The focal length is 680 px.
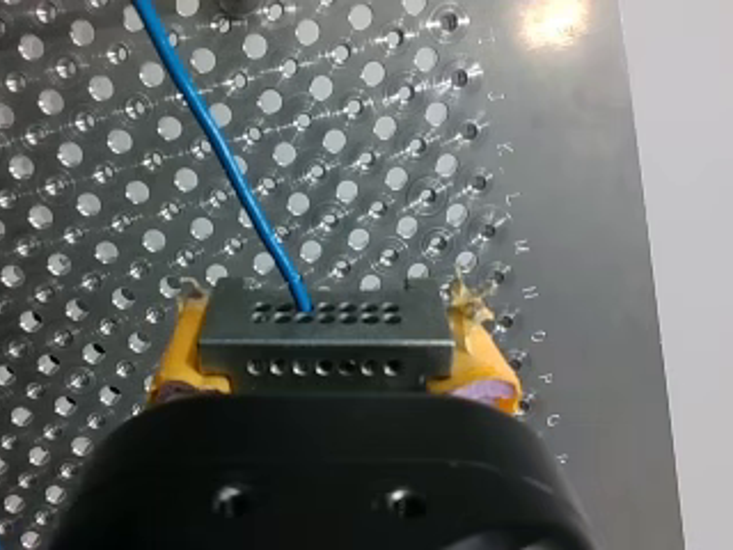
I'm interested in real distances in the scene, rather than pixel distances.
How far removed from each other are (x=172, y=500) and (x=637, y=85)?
0.833 ft

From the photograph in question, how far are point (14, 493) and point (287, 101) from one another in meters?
0.21

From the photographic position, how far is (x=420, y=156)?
0.878 ft

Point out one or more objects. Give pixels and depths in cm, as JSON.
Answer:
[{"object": "table", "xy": [573, 230], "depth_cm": 28.0}]

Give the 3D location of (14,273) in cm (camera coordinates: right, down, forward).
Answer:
(-14.3, 0.0, 27.2)

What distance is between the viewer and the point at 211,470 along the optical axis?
77mm

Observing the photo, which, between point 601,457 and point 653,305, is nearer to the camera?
point 653,305

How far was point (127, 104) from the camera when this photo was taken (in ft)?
0.84

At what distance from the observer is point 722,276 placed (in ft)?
0.99

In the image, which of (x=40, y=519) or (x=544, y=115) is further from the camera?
(x=40, y=519)

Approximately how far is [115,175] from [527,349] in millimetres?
183

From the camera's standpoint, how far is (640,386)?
0.30 meters

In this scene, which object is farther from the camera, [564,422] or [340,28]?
[564,422]

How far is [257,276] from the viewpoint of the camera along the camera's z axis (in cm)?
27.9

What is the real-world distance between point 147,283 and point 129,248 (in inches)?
0.62

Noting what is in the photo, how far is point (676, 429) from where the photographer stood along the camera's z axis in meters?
0.32

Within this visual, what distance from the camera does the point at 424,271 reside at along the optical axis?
0.924ft

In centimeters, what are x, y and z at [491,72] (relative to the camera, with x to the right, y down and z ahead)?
(4.6, -7.5, 26.0)
